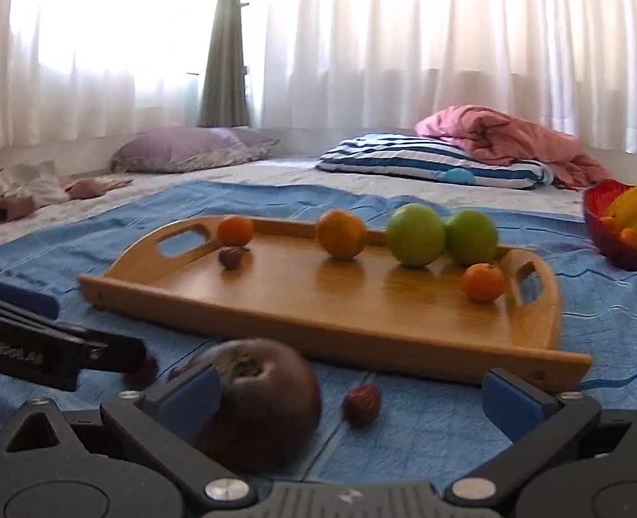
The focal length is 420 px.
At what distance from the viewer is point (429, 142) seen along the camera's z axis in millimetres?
1269

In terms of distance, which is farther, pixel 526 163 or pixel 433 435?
pixel 526 163

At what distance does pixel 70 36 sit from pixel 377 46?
1.242m

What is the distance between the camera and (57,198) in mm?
838

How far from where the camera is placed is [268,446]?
15.6 centimetres

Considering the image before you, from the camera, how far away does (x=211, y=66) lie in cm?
171.8

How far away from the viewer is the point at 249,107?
6.290 ft

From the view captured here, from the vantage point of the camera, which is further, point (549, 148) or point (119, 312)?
point (549, 148)

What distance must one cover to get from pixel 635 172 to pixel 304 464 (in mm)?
1855

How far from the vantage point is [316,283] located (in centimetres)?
36.9

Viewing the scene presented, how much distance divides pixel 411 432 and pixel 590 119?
1740 millimetres

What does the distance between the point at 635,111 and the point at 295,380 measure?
1.854 meters

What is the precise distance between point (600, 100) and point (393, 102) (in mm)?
898

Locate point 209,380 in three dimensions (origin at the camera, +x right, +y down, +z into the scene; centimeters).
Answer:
(-3.3, 3.6, 11.9)

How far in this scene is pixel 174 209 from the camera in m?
0.673

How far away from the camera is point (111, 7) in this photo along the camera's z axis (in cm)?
122.3

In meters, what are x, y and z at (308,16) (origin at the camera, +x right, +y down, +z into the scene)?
(-0.062, -1.104, 1.710)

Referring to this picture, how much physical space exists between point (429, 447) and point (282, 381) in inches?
3.01

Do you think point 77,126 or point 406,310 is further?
point 77,126

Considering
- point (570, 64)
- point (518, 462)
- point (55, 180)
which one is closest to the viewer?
point (518, 462)

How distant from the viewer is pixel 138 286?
0.297 m

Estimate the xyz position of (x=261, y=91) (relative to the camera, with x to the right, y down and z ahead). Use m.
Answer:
(-0.281, -0.791, 1.892)

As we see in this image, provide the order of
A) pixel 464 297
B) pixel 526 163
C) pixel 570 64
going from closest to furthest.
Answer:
pixel 464 297
pixel 526 163
pixel 570 64
